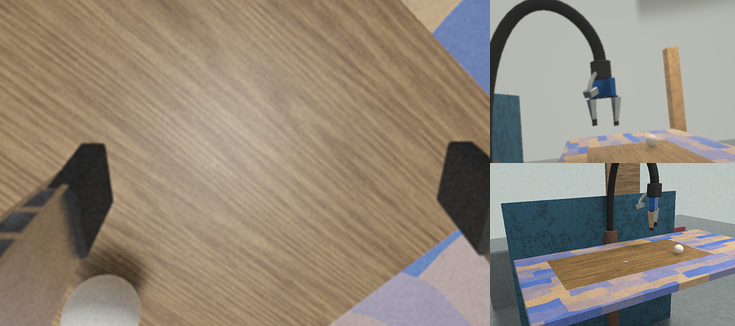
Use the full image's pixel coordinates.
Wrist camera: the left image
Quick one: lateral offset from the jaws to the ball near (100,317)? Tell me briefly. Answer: My estimate is 8.4 cm left.
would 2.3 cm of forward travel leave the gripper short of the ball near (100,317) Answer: yes
